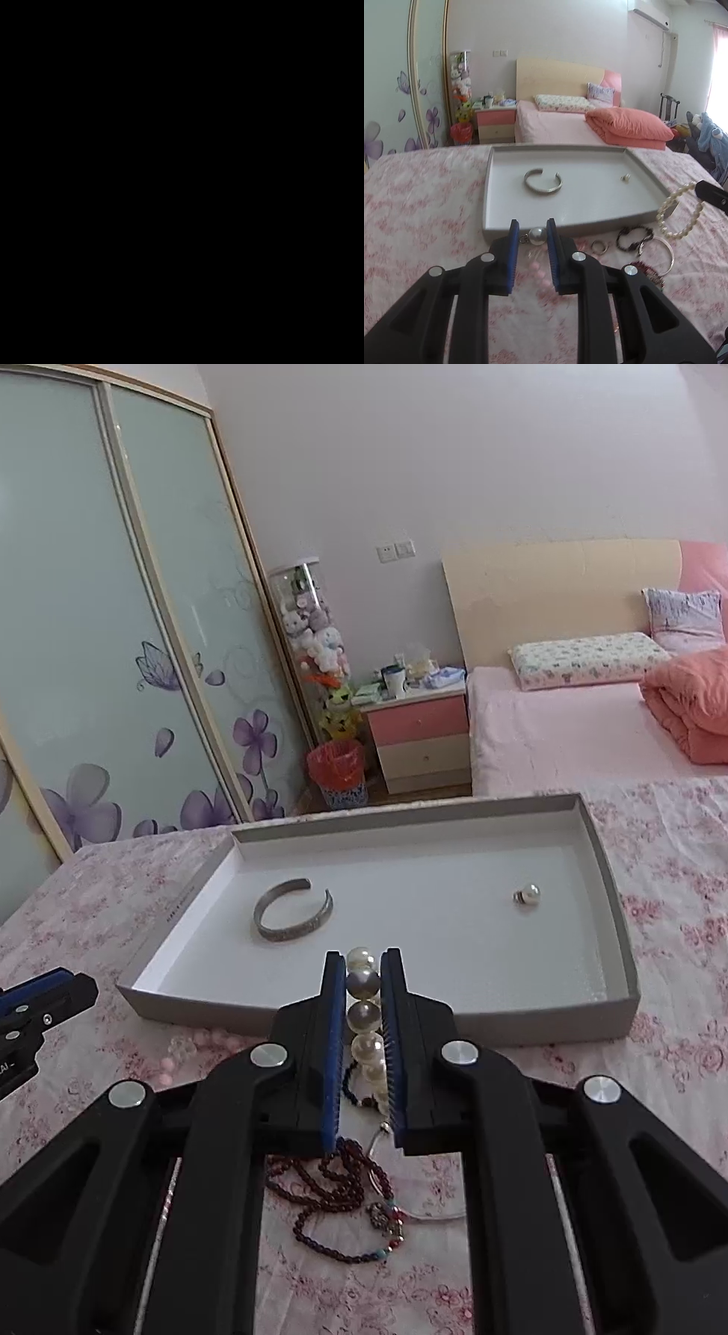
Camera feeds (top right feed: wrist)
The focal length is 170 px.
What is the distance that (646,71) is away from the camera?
6.572 ft

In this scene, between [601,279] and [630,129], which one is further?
[630,129]

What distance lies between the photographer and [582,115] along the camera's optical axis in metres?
1.732

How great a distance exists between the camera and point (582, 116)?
169.8cm

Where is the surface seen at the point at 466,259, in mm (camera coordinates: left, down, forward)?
(94, 94, 175)

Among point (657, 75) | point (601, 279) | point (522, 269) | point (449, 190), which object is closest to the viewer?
point (601, 279)

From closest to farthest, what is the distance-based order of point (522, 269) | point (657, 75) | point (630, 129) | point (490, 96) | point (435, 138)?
1. point (522, 269)
2. point (630, 129)
3. point (435, 138)
4. point (490, 96)
5. point (657, 75)

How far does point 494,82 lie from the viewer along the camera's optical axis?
1.787 meters

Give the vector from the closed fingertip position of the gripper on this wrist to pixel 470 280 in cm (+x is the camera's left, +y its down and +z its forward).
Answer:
(2.1, 0.6, -7.2)

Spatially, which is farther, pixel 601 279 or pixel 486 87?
pixel 486 87

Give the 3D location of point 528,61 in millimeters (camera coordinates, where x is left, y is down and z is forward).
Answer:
(176, -1438, 1676)

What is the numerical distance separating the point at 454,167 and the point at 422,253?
0.200 metres

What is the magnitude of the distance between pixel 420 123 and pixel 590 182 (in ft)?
4.827

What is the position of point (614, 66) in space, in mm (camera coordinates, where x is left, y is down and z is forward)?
(-1014, -1640, 1915)

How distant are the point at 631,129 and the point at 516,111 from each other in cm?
119.9

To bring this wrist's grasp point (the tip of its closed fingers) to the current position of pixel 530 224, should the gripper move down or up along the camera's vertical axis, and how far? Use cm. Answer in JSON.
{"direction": "down", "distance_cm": 2.3}

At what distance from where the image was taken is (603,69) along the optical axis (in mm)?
1886

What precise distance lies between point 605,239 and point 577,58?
2322mm

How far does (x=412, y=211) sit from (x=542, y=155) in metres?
0.276

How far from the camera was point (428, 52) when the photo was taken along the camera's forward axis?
981mm

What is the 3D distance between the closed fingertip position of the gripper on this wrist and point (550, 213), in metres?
0.123

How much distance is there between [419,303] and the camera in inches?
1.67

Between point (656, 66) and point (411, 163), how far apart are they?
336.4 cm

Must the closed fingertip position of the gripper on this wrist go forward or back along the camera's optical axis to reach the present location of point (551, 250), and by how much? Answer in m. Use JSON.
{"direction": "back", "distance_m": 0.040}

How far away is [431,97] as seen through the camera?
1264mm

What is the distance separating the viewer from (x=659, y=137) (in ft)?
3.876

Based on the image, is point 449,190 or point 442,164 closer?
point 449,190
